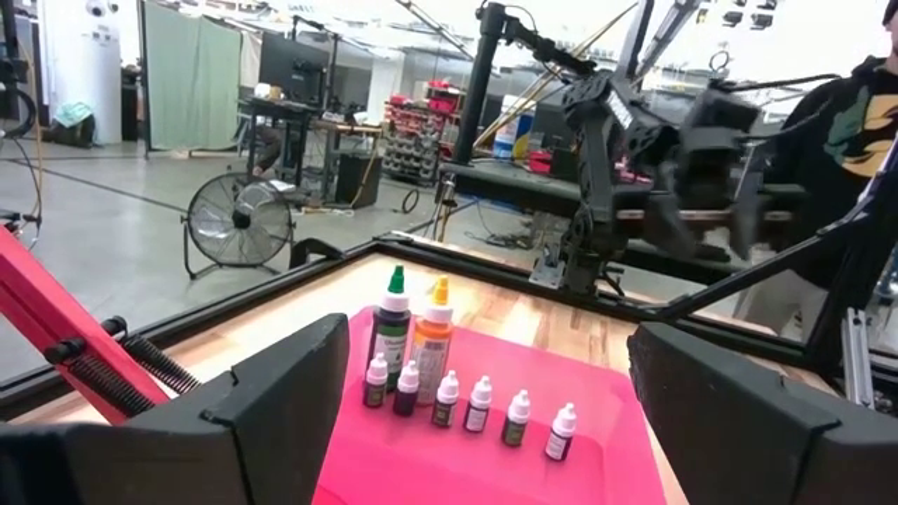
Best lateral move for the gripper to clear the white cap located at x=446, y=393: right.
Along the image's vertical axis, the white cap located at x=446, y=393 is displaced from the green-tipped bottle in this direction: down.
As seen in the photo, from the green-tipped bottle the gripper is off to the right.
